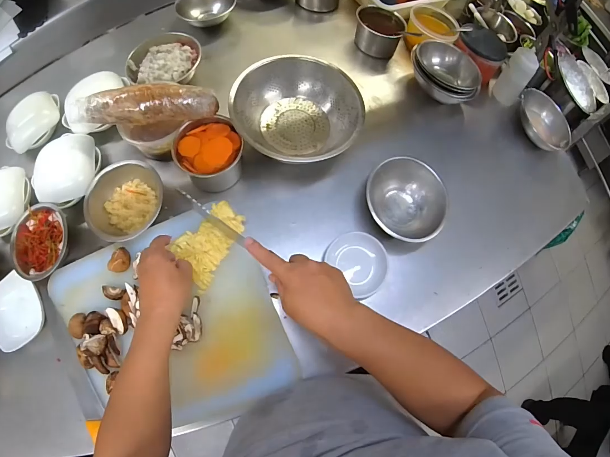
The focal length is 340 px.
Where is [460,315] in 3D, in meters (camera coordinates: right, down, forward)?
(0.763, 0.397, 1.485)

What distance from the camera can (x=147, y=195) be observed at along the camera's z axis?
587 mm

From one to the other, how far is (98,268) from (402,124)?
686mm

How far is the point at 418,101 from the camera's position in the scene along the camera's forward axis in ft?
2.464

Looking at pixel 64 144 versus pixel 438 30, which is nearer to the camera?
pixel 64 144

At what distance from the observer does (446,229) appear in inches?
24.72

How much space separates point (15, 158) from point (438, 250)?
40.69 inches

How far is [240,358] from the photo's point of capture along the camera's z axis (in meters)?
0.509

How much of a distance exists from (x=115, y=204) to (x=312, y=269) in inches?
15.94

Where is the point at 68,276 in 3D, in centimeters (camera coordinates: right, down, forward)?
(-42.3, 8.9, 51.2)

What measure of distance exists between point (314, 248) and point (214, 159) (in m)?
0.227

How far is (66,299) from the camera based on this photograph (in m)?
0.502

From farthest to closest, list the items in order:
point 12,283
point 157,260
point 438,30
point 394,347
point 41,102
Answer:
point 438,30 > point 41,102 > point 12,283 > point 157,260 > point 394,347

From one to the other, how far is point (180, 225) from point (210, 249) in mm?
81

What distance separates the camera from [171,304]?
0.412 m

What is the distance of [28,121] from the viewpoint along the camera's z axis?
1.858ft

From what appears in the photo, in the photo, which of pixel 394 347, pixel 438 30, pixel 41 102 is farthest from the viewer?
pixel 438 30

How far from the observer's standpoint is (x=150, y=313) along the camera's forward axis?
1.316ft

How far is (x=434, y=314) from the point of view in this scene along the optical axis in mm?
594

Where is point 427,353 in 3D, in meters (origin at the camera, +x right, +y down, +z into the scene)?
(0.151, 0.142, 0.368)

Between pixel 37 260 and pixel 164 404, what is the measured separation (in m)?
0.412

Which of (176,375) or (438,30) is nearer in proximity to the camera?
(176,375)
